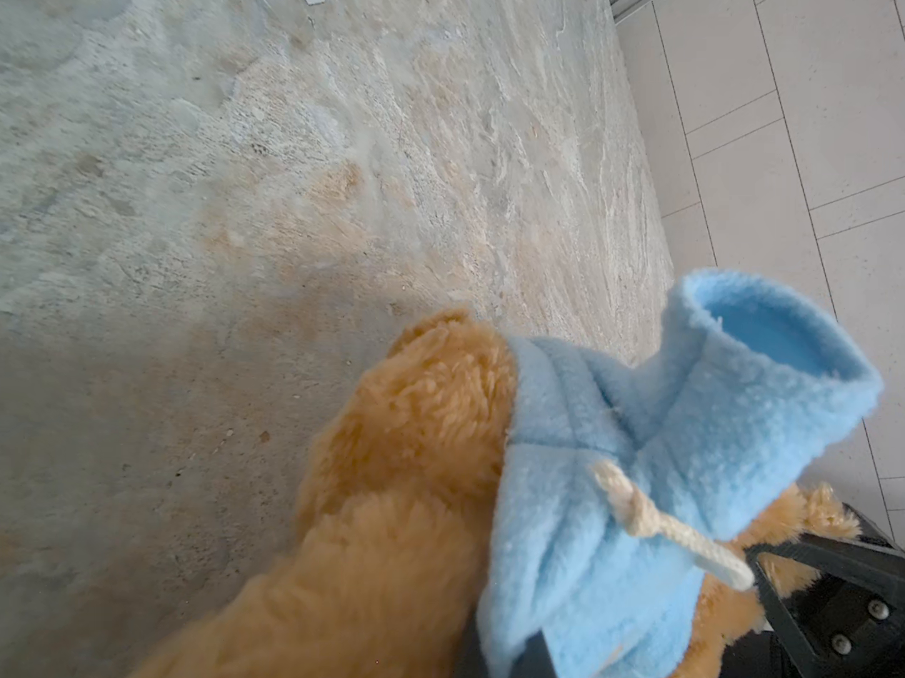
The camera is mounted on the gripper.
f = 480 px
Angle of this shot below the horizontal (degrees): 40
